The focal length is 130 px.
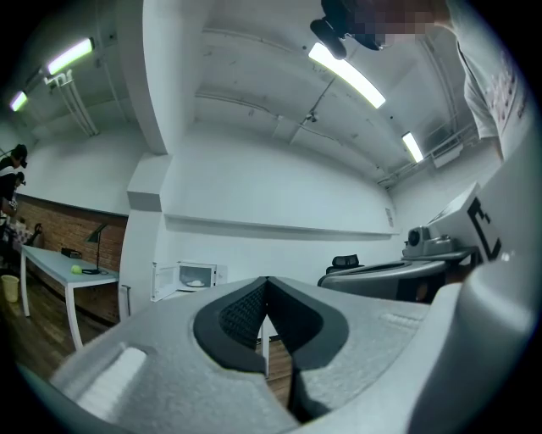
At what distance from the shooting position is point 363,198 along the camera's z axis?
8.524 feet

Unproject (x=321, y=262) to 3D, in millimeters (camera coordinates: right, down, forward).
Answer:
(792, 715, 1809)

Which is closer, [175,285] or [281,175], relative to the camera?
[175,285]

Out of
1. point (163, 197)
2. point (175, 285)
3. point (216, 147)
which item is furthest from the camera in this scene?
point (216, 147)

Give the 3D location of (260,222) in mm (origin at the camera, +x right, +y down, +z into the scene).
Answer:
(-108, 82, 1512)

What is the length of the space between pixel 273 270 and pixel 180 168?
174.1cm

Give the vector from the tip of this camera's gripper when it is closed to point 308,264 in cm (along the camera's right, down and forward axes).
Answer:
(55.5, 64.4, 161.8)

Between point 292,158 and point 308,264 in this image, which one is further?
point 292,158

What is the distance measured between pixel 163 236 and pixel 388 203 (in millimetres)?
5379

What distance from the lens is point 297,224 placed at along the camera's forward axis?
66.49 inches

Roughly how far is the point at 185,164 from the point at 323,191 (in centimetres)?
214.8

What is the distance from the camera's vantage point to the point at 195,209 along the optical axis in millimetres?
1286

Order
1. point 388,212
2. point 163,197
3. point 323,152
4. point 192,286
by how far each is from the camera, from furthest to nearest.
1. point 388,212
2. point 323,152
3. point 163,197
4. point 192,286

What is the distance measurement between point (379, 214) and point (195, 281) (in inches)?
157.40

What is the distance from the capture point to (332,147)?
2.316 m

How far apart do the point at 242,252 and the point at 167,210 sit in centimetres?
97.7

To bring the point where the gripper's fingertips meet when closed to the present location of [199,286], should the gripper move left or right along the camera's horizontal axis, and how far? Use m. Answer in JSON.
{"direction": "left", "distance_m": 0.614}

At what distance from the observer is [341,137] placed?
223.9cm

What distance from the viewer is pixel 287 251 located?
66.16 inches

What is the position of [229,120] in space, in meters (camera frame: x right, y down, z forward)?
(-0.662, -1.590, 1.803)

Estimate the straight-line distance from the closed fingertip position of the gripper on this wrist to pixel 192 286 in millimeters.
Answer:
1207

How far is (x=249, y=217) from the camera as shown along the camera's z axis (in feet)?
4.863

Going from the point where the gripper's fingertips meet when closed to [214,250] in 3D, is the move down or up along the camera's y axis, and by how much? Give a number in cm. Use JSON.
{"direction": "down", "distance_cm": 34.8}

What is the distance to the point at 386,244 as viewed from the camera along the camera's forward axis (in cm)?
269.3

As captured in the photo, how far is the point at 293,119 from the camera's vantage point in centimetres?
178.9

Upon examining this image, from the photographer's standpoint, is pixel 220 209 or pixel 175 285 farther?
pixel 220 209

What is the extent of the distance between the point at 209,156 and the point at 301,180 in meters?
1.417
